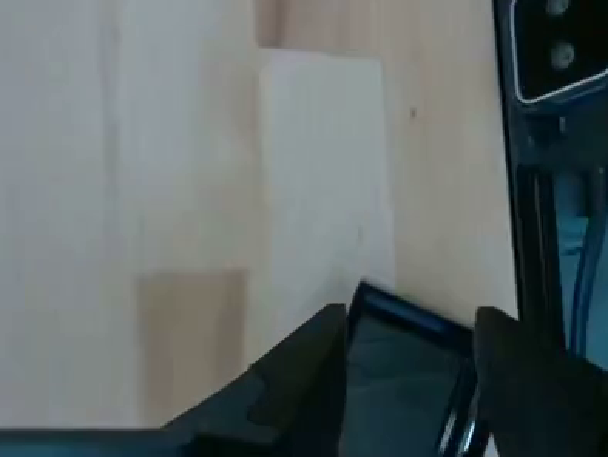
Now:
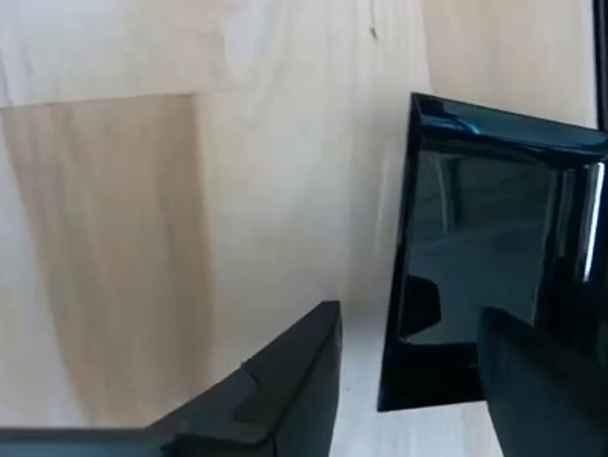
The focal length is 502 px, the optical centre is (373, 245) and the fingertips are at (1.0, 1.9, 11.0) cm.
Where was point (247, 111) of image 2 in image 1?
[273, 281]
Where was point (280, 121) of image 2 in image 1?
[293, 286]
